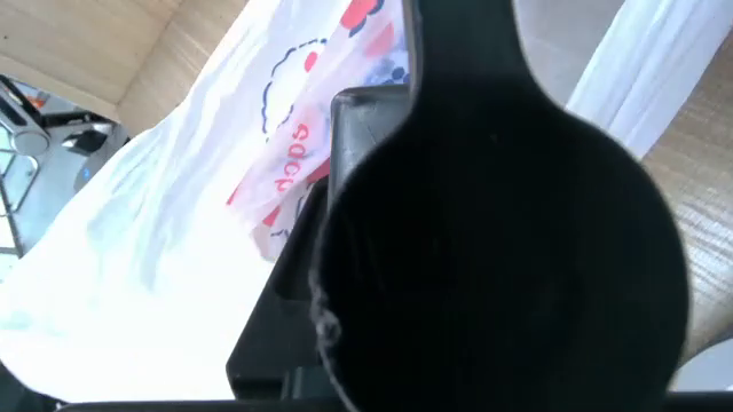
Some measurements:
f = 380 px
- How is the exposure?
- It is uneven, with the white plastic at the lower left washed out and the black parts very dark.
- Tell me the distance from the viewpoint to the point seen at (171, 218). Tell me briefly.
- Close to 20.0 cm.
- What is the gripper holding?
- It isn't clear whether it is holding anything, because a large black shape blocks much of the view.
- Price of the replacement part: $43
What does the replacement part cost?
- The replacement part costs $43.
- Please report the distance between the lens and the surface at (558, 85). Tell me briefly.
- Around 21.1 cm.
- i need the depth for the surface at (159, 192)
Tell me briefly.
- Approximately 18.8 cm.
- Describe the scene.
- A large black rounded shape fills much of the view in front of white plastic with red and blue printing. Light wood-toned surfaces are visible around it, and some dark and metallic items show at the left edge.
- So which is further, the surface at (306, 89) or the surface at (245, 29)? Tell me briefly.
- The surface at (306, 89) lies farther out.
